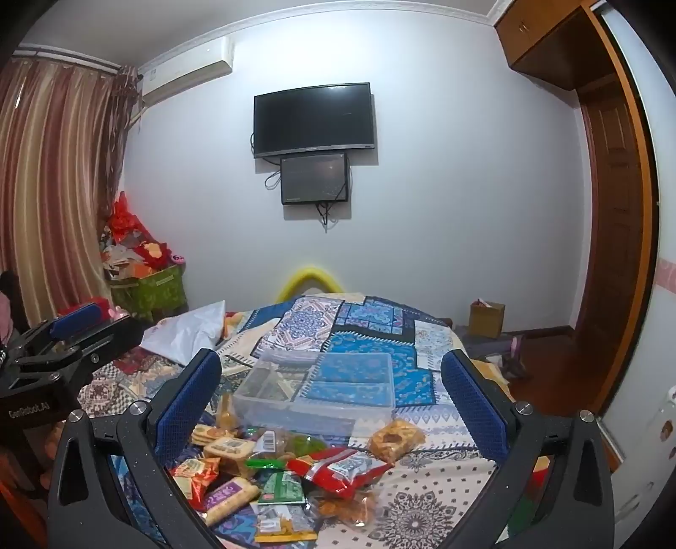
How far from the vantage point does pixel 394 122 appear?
4.361 ft

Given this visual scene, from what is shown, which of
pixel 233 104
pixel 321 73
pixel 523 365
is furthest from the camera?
pixel 233 104

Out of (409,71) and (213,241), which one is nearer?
(409,71)

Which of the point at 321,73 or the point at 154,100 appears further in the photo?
the point at 154,100

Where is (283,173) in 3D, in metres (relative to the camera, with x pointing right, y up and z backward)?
(-0.274, 0.623, -1.428)

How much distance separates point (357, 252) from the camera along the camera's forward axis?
1.58 metres

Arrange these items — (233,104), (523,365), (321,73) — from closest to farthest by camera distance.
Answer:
(523,365), (321,73), (233,104)

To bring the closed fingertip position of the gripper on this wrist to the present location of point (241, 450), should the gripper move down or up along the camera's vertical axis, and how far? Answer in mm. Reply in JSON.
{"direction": "down", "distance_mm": 192}

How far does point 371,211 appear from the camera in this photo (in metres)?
1.50

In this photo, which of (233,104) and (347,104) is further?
(233,104)

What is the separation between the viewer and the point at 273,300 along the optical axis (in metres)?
1.74

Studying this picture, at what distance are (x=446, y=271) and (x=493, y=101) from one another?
123.3 centimetres

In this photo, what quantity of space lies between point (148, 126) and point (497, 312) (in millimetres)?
2860

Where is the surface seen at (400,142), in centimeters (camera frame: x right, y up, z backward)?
(41.4, 81.7, -136.1)

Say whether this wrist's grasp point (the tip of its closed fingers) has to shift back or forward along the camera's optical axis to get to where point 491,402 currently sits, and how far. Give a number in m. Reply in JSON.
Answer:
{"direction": "back", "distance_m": 0.060}

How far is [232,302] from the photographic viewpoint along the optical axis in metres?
1.78

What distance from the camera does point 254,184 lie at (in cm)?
154.7

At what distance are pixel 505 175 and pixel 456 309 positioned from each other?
955mm

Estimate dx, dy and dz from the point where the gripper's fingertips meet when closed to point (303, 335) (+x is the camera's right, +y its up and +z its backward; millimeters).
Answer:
(-74, -114, -571)

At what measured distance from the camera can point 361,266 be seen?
159.9 cm

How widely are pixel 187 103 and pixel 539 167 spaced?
8.490 feet

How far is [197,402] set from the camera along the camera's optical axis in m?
0.08

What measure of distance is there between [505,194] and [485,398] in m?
1.76

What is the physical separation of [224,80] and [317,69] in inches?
27.16

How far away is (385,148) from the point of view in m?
1.39

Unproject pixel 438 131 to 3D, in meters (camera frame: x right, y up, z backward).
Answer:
(0.654, 0.905, -1.303)

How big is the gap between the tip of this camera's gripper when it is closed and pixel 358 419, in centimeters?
28.6
